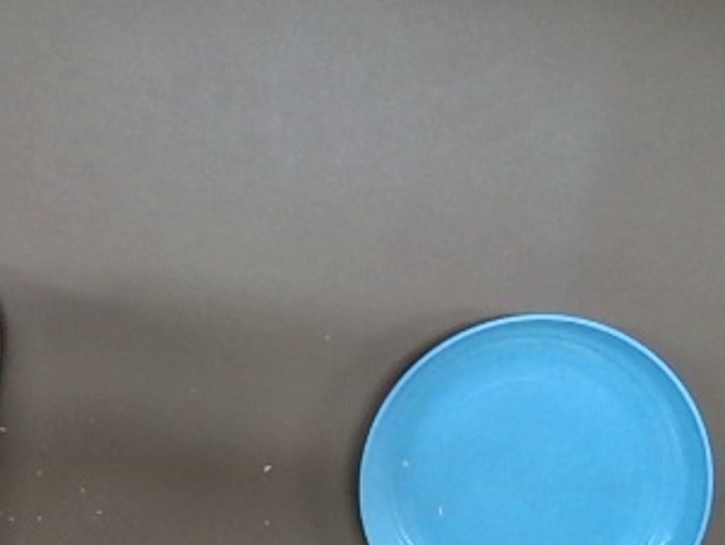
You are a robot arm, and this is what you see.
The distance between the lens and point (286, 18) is 0.52 meters.
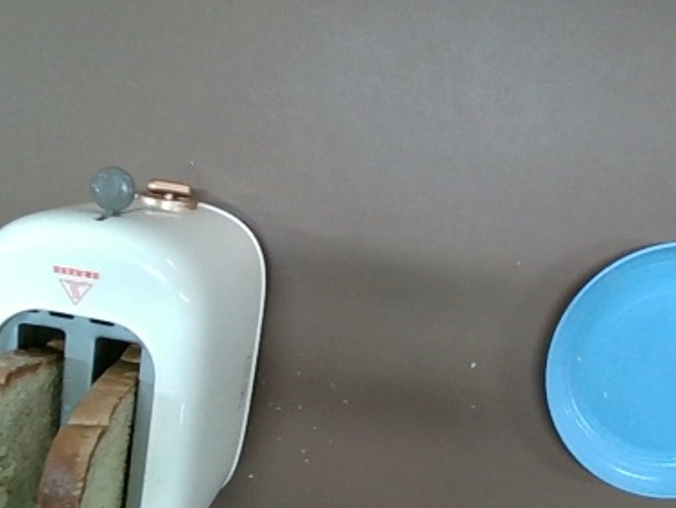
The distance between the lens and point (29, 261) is 0.38 meters.
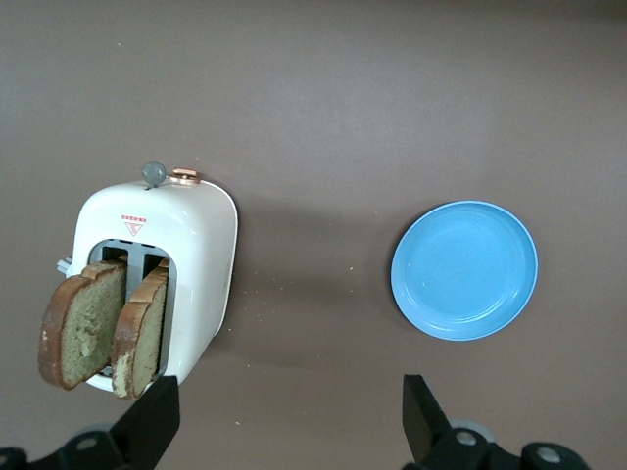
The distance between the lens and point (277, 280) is 0.54 meters.
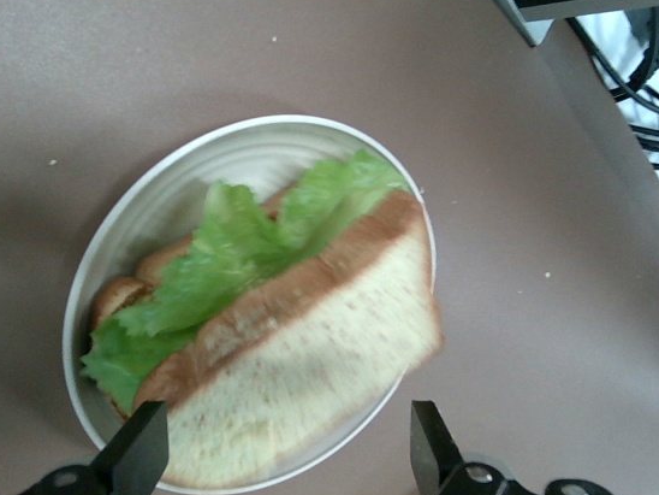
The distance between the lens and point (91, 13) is 0.18 meters.
